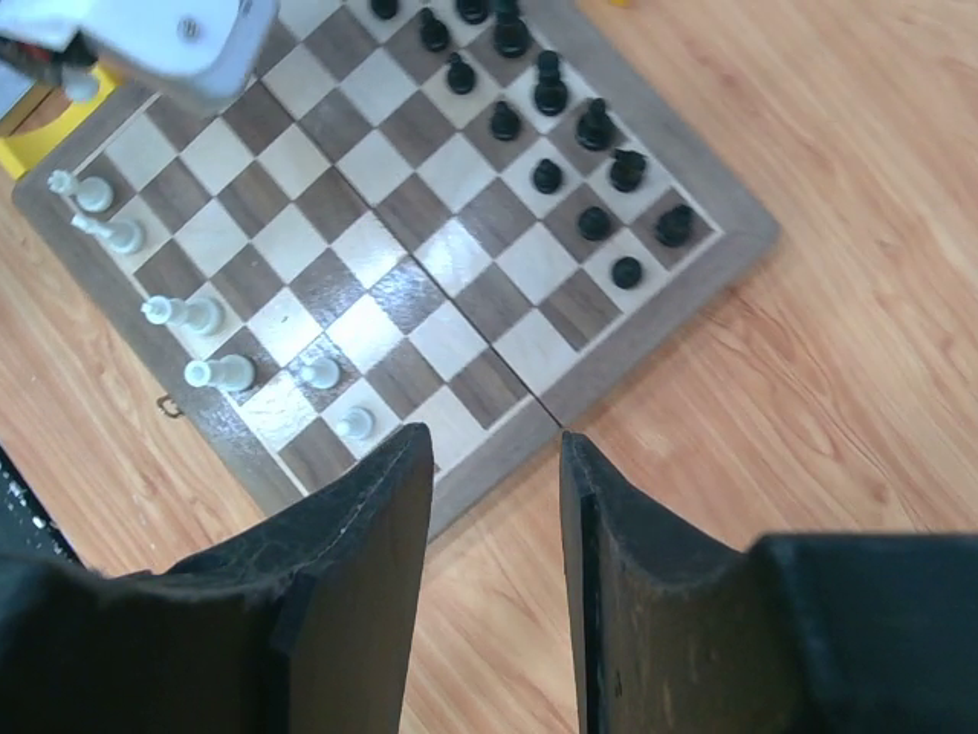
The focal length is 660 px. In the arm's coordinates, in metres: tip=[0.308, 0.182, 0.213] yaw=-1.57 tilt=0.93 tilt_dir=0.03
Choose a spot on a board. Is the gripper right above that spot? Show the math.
Board: at (338, 207)
Spot straight below the gripper: (527, 418)
Gap right in the picture ≈ -0.095 m
Gap up in the picture ≈ 0.107 m
Picture right, in the arm's axes = (cos(yaw), sin(yaw)) = (cos(-1.57), sin(-1.57)) = (0.001, -1.000)
Picture up, in the arm's axes = (-sin(yaw), cos(yaw)) = (1.000, 0.001)
Move = gap right × picture right + gap up × picture up = -0.095 × (0.001, -1.000) + 0.107 × (1.000, 0.001) = (0.107, 0.095) m
Target = tip + move = (0.308, 0.182) + (0.107, 0.095) = (0.415, 0.277) m
Length of the move = √(0.107² + 0.095²) = 0.143 m
Lined up (within 0.02 m)? 0.143 ≥ 0.02, so no
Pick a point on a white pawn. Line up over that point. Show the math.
White pawn: at (226, 373)
Spot straight below the gripper: (527, 418)
Gap right in the picture ≈ -0.149 m
Gap up in the picture ≈ 0.023 m
Picture right, in the arm's axes = (cos(yaw), sin(yaw)) = (cos(-1.57), sin(-1.57)) = (0.001, -1.000)
Picture up, in the arm's axes = (-sin(yaw), cos(yaw)) = (1.000, 0.001)
Move = gap right × picture right + gap up × picture up = -0.149 × (0.001, -1.000) + 0.023 × (1.000, 0.001) = (0.023, 0.149) m
Target = tip + move = (0.308, 0.182) + (0.023, 0.149) = (0.331, 0.331) m
Length of the move = √(0.023² + 0.149²) = 0.151 m
Lined up already (within 0.02 m)? 0.151 ≥ 0.02, so no
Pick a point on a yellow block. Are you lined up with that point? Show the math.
Yellow block: at (19, 152)
Spot straight below the gripper: (527, 418)
Gap right in the picture ≈ -0.275 m
Gap up in the picture ≈ 0.145 m
Picture right, in the arm's axes = (cos(yaw), sin(yaw)) = (cos(-1.57), sin(-1.57)) = (0.001, -1.000)
Picture up, in the arm's axes = (-sin(yaw), cos(yaw)) = (1.000, 0.001)
Move = gap right × picture right + gap up × picture up = -0.275 × (0.001, -1.000) + 0.145 × (1.000, 0.001) = (0.145, 0.275) m
Target = tip + move = (0.308, 0.182) + (0.145, 0.275) = (0.453, 0.457) m
Length of the move = √(0.145² + 0.275²) = 0.311 m
Lined up (within 0.02 m)? 0.311 ≥ 0.02, so no
